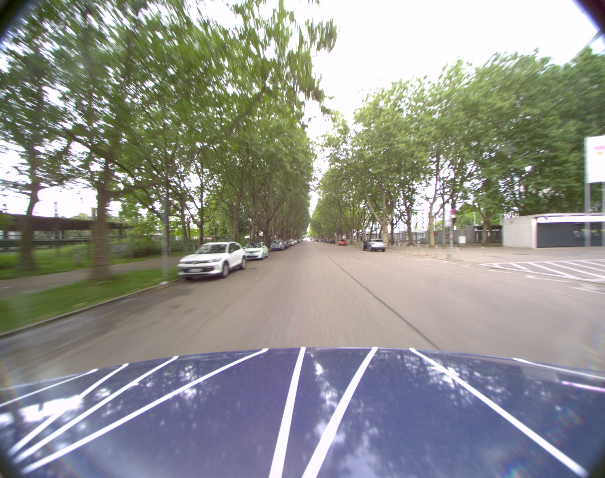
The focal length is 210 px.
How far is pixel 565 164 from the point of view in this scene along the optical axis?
22728 mm

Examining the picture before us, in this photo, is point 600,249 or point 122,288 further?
point 600,249

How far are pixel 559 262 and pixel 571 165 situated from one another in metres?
17.1

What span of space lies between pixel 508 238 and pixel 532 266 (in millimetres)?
17506

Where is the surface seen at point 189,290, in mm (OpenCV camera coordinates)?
(-4242, 1805, 7862)

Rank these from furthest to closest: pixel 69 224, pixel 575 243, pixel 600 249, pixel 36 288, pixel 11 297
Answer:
pixel 69 224 > pixel 575 243 > pixel 600 249 > pixel 36 288 > pixel 11 297

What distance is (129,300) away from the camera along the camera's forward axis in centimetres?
672

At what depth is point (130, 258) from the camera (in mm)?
18388

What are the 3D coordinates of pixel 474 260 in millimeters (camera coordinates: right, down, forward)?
(12464, 1387, 15488)

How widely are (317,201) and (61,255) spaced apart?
2294 inches

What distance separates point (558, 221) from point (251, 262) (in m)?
31.6

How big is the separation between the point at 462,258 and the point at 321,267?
40.5ft

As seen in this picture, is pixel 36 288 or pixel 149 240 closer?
pixel 36 288

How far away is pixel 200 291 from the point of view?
24.8 ft

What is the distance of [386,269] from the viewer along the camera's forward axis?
11.2 m

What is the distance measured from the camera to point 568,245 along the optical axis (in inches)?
898

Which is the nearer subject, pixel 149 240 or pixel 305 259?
pixel 305 259

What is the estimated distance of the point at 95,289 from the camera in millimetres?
7395

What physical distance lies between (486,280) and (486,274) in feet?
6.81

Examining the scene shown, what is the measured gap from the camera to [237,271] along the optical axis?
40.2ft

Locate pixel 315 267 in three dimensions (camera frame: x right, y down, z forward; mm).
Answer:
(696, 1531, 12663)

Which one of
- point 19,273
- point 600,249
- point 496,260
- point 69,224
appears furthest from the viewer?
point 69,224

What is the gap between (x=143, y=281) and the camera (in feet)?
29.1
